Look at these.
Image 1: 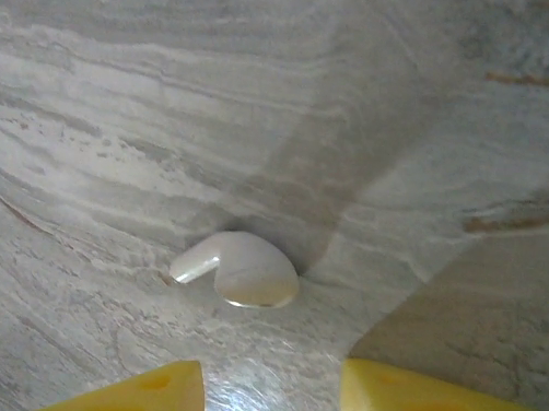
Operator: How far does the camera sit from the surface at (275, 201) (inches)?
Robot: 3 in
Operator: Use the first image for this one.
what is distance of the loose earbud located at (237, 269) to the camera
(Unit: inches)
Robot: 3 in
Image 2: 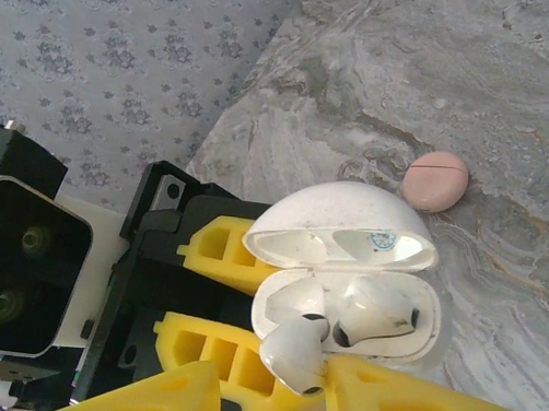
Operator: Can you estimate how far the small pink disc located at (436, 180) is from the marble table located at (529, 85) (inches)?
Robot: 4 in
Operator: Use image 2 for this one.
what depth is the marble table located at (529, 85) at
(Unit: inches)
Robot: 13 in
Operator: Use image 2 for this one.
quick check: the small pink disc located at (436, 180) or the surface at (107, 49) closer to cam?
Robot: the small pink disc located at (436, 180)
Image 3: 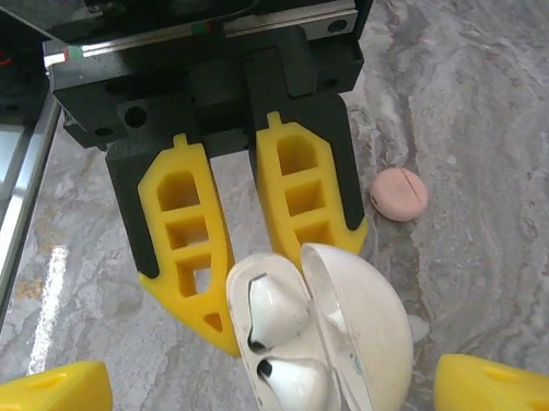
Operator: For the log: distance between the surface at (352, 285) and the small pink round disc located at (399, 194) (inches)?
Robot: 11 in
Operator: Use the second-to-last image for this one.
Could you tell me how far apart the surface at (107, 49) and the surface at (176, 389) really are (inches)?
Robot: 25 in
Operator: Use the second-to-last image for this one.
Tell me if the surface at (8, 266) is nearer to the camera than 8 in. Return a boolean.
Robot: true
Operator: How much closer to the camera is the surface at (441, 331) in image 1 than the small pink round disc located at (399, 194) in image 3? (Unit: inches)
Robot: 11 in
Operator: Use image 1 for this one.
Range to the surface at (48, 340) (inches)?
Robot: 6 in
